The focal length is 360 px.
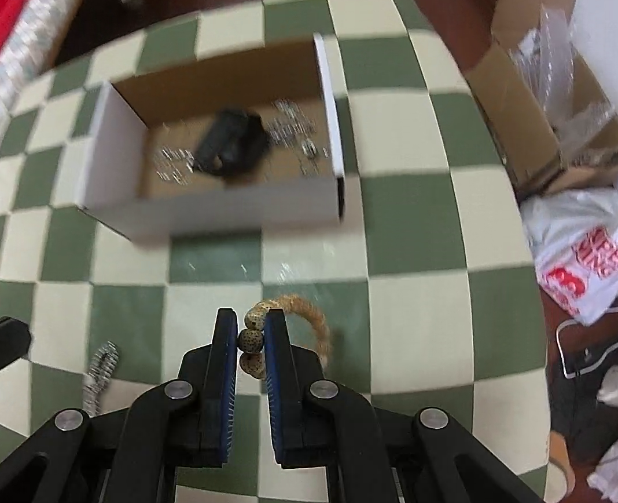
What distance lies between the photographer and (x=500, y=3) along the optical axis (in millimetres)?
514

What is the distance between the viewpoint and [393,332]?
0.772ft

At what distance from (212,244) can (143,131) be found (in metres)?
0.135

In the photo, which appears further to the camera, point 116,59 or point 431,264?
point 116,59

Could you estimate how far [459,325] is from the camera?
23.2 cm

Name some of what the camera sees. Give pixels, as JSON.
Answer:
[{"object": "tan wooden bead bracelet", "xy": [313, 319]}]

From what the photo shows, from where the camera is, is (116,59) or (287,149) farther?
(116,59)

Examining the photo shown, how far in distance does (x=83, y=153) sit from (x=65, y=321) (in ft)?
0.573

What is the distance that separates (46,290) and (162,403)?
286 millimetres

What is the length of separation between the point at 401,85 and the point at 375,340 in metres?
0.215

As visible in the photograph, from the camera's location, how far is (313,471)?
0.698 ft

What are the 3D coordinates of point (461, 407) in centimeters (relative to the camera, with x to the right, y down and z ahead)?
(10.9, 10.8, 21.6)

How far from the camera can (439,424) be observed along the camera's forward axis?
0.069 m

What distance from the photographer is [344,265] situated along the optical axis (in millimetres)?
251

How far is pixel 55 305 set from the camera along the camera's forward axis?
0.261 metres

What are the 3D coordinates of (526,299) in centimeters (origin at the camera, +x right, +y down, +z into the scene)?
(16.5, 3.8, 23.1)

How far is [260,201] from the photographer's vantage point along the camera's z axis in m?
0.218

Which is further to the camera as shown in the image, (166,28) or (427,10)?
(427,10)
